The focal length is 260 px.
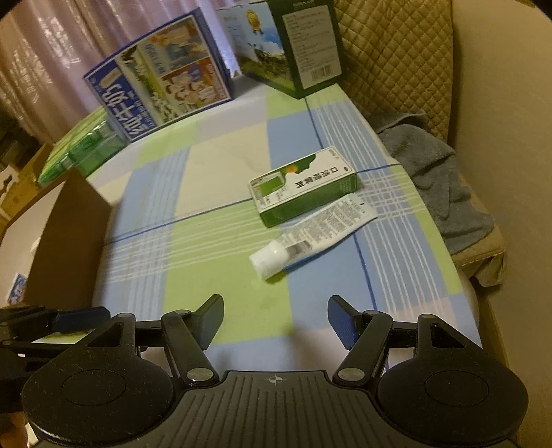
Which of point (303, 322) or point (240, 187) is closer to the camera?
point (303, 322)

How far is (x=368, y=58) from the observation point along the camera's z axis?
1.612 feet

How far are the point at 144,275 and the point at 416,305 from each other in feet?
1.04

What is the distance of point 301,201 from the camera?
0.902ft

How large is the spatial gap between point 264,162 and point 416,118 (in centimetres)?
49.4

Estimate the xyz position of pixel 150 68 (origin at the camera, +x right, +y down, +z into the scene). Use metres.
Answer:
(-0.256, -0.344, 0.393)

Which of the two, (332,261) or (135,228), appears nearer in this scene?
(332,261)

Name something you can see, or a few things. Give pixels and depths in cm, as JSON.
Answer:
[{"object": "blue towel", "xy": [441, 186], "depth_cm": 54.3}, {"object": "brown cardboard box", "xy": [65, 234], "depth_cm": 28.1}, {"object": "white tube", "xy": [310, 237], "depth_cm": 25.5}, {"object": "quilted chair", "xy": [396, 58], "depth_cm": 49.0}]

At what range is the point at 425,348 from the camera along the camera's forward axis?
62 mm

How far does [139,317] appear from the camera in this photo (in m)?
0.27

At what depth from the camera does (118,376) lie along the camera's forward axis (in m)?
0.05

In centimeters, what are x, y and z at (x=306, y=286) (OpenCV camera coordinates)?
(2.9, 4.6, 24.3)

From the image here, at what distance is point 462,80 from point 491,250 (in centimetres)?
52.2

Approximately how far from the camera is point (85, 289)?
29.9 cm

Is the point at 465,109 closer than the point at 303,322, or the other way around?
the point at 303,322

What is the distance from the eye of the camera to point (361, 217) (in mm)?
261

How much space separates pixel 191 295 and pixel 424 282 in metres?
0.24

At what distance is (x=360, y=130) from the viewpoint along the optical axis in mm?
343
